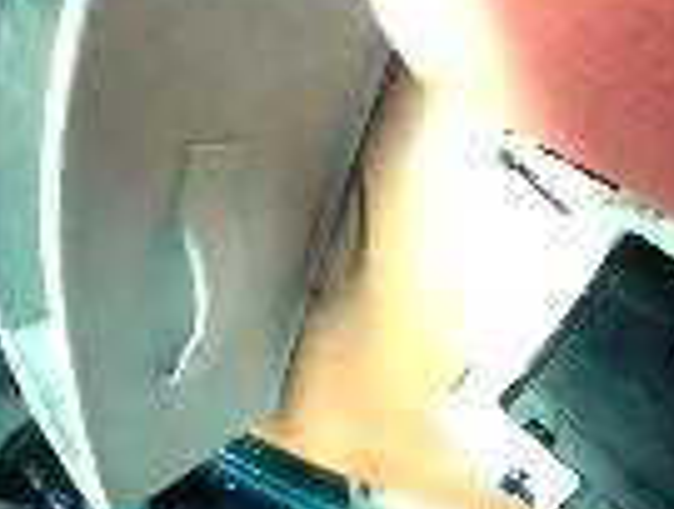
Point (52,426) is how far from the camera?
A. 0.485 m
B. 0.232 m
B
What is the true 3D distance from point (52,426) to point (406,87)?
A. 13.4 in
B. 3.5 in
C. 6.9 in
A
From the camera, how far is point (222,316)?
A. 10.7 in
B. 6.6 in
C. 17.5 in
B
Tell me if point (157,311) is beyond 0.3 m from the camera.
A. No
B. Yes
A
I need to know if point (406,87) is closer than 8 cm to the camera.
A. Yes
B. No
B
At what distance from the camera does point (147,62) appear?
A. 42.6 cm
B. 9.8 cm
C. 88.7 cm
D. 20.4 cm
B
